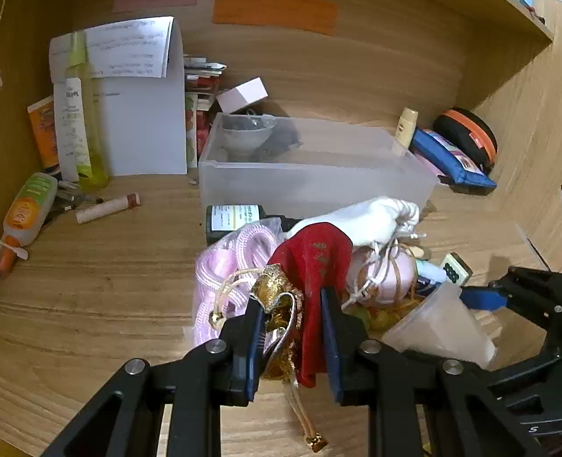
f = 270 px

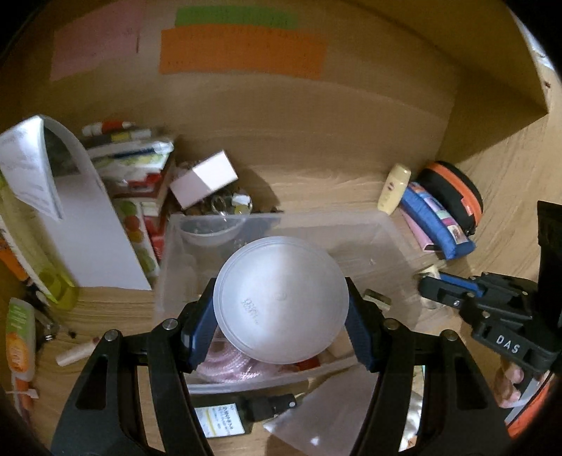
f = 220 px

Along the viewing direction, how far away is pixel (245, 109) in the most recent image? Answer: 9.6 inches.
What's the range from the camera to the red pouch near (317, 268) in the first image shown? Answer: 4.7 inches.
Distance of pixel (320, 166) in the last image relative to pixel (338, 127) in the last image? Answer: 2.8 inches.
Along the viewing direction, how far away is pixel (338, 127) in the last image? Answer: 11.6 inches.
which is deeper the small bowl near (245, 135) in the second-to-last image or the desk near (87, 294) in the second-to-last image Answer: The small bowl.
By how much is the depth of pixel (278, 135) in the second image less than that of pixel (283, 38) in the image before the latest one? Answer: 3.7 inches.
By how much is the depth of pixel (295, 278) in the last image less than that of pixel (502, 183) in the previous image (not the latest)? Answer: 11.4 inches.
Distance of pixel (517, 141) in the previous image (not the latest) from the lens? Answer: 13.2 inches.
